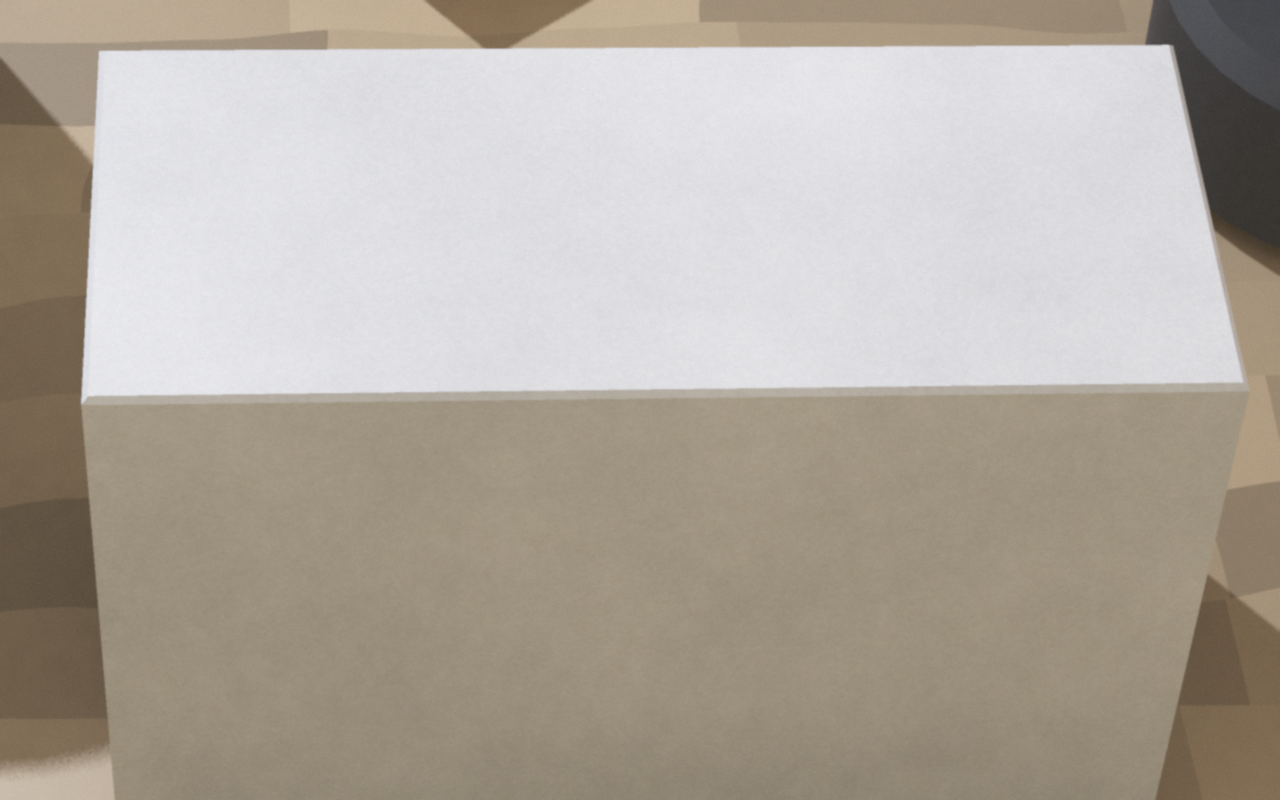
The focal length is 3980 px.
* **sensor-to-surface at x=257, y=452 distance:** 0.49 m
* **nearer the camera, the surface at x=242, y=40 or the surface at x=969, y=556:** the surface at x=969, y=556
* **the box at pixel x=651, y=421 camera distance:** 0.49 m
* **nearer of the surface at x=1031, y=41 and the surface at x=263, y=183:** the surface at x=263, y=183
